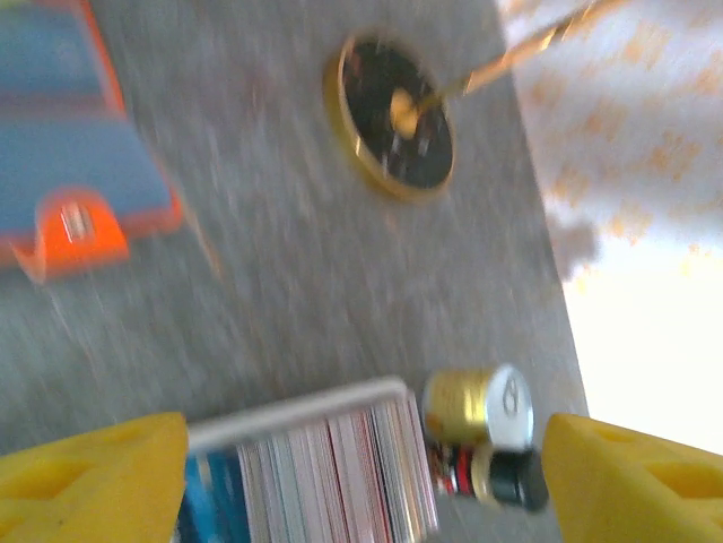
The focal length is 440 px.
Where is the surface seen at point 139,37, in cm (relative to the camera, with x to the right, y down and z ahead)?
(-13.5, -13.7, 26.1)

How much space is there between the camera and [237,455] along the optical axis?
201mm

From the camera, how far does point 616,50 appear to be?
56.9 cm

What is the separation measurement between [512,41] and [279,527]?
0.69 m

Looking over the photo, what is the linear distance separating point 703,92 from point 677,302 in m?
0.25

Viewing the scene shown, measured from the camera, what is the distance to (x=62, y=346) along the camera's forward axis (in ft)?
0.68

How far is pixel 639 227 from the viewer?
1.856 ft

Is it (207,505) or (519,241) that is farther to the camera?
(519,241)

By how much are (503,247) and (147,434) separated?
49.7 centimetres

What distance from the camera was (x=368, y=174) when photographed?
0.37 m

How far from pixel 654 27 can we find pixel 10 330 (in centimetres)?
69.9

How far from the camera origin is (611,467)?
6.9 centimetres

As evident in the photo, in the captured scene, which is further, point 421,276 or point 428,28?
point 428,28

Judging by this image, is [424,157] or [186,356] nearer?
[186,356]

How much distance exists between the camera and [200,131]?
278mm

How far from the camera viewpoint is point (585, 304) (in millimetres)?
617

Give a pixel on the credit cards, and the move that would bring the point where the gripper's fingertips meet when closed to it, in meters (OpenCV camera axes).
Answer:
(328, 475), offset (-0.020, 0.074, 0.138)

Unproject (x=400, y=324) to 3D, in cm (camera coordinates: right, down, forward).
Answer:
(2.9, 4.8, 37.6)
